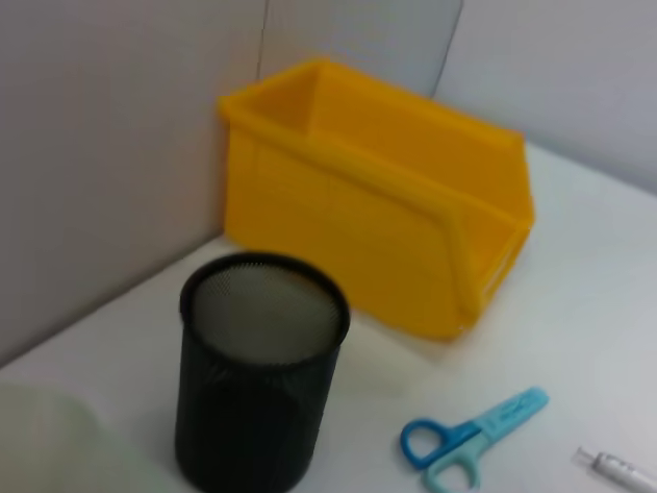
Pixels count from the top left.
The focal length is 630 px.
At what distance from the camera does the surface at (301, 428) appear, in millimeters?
324 mm
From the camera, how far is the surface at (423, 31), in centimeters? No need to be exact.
72 cm
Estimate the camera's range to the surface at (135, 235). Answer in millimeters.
436 mm
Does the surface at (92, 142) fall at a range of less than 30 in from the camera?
yes
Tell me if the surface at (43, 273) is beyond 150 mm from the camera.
yes
